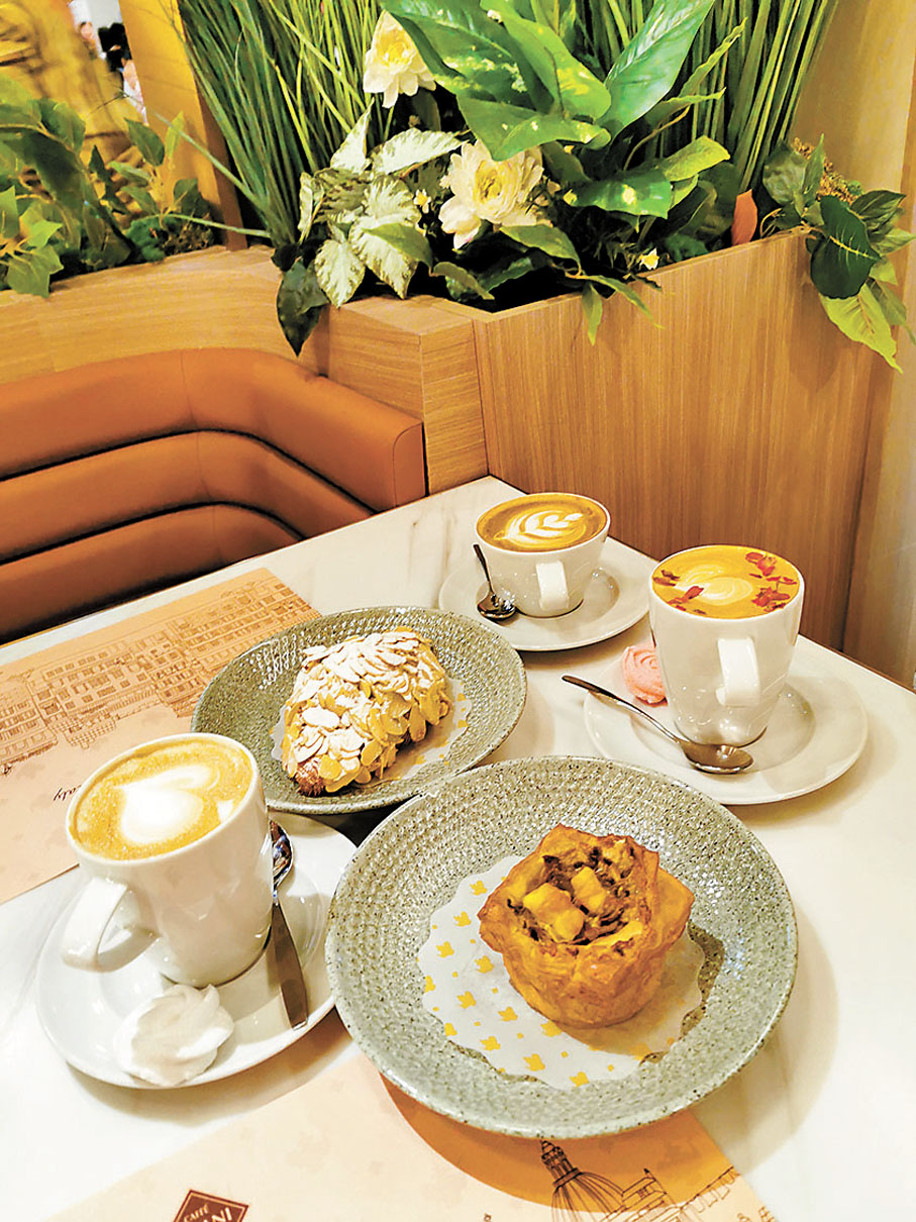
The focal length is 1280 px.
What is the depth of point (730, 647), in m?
0.698
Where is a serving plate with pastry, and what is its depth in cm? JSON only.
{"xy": [561, 947], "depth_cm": 58.8}
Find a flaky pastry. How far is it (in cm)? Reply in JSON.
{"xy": [585, 926], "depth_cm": 60.0}
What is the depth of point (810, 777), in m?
0.722
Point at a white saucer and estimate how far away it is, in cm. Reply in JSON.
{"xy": [245, 996], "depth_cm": 63.7}
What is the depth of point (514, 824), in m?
0.699
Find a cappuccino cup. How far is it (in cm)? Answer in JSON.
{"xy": [173, 858], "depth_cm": 58.8}
